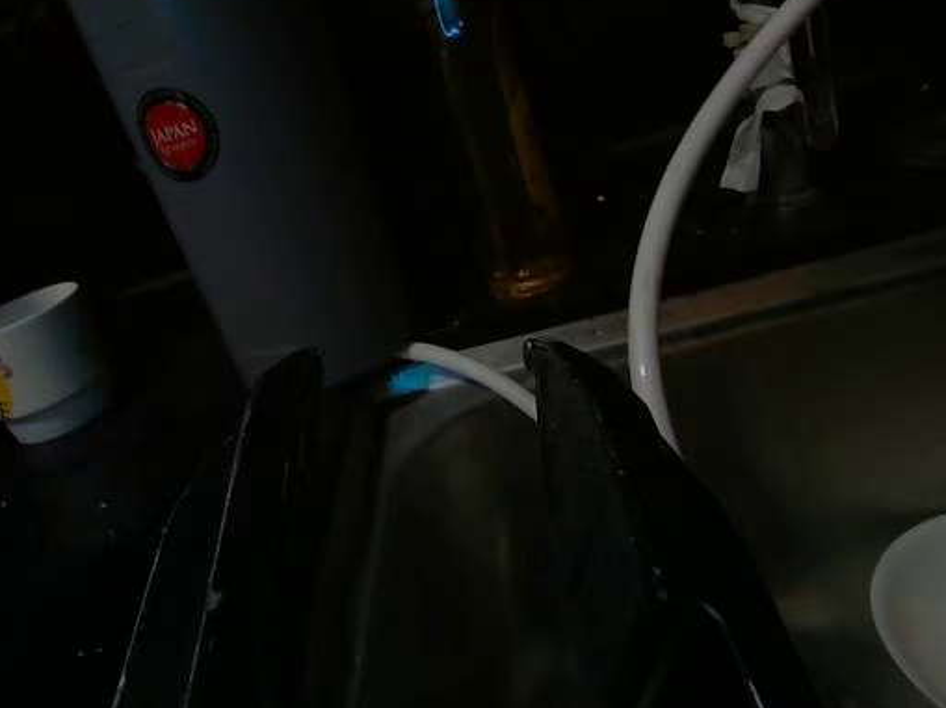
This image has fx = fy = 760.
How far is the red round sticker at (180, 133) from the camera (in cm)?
36.7
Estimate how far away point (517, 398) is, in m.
0.383
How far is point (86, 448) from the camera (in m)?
0.479
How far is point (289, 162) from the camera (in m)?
0.386
